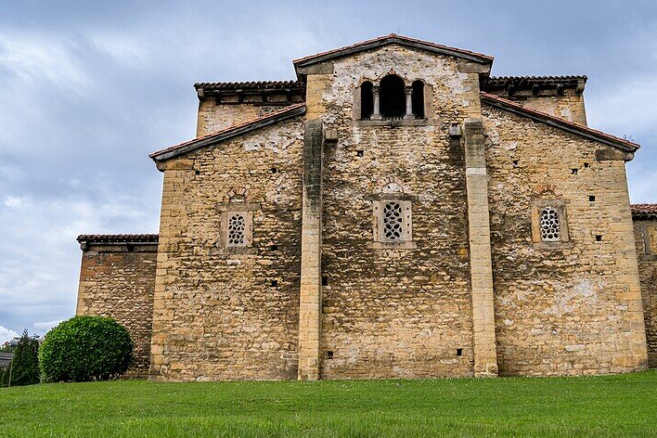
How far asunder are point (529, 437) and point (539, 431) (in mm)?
603

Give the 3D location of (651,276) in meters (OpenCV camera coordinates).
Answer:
(11.57, 2.04, 21.47)

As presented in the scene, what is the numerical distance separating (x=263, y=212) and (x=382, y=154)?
417cm

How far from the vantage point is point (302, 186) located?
19381 millimetres

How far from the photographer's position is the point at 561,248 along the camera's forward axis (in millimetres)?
18426

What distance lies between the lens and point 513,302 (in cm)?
1821

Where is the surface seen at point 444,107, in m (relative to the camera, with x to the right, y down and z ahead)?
(3.76, -3.65, 19.77)

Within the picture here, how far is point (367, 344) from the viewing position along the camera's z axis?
18.2 m

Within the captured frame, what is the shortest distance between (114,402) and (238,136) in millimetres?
9916

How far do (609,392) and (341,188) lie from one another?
9.78 meters

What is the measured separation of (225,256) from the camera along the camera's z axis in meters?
19.2

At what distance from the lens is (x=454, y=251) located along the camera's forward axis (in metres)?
18.5

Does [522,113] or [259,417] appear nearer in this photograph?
[259,417]

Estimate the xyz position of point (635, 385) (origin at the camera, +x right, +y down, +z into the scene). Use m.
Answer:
(7.17, 3.89, 14.15)

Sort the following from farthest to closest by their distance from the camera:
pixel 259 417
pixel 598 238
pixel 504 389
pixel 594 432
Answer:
1. pixel 598 238
2. pixel 504 389
3. pixel 259 417
4. pixel 594 432

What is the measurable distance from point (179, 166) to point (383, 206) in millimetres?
6673

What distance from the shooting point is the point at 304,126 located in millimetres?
19949

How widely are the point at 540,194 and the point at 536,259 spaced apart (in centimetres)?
207

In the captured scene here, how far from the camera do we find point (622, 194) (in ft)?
61.1

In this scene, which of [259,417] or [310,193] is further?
[310,193]

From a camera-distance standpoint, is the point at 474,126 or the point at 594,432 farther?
the point at 474,126

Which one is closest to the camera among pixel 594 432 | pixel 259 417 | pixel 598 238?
pixel 594 432

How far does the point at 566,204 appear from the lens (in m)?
18.7
